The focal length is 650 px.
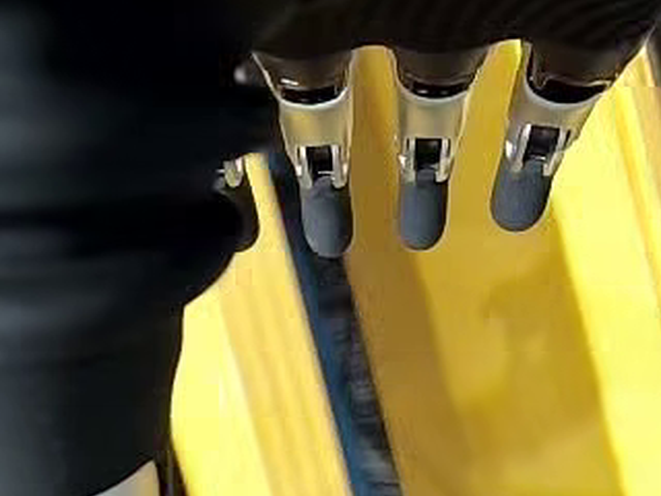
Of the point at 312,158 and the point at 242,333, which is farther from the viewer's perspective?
the point at 242,333

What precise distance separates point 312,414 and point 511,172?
117 mm

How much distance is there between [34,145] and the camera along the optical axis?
5.0 cm

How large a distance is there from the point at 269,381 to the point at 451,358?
16.82 inches

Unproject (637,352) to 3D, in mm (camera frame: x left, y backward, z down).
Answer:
(-205, -415, 69)

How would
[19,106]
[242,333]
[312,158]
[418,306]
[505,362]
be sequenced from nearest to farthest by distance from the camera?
1. [19,106]
2. [312,158]
3. [242,333]
4. [505,362]
5. [418,306]

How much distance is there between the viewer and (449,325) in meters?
0.619

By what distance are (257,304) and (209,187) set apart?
0.171m

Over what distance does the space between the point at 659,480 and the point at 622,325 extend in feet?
0.363

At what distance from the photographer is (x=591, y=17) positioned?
0.091 metres

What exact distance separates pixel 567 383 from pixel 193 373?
34.2 cm

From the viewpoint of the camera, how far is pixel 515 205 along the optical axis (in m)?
0.167

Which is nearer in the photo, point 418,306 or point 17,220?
point 17,220

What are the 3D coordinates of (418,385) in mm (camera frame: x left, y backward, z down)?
(-97, -701, 152)

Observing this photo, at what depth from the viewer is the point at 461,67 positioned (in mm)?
131

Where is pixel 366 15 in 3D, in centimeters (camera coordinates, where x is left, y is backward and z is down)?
(-0.5, -8.8, -2.9)

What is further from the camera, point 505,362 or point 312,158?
point 505,362

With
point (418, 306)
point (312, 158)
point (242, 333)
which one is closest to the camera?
point (312, 158)

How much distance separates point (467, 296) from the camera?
0.585 meters

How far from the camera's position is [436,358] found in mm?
651

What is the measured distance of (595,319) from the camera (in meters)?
0.445

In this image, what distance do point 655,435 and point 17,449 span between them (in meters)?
0.441

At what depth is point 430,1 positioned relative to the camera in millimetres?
84
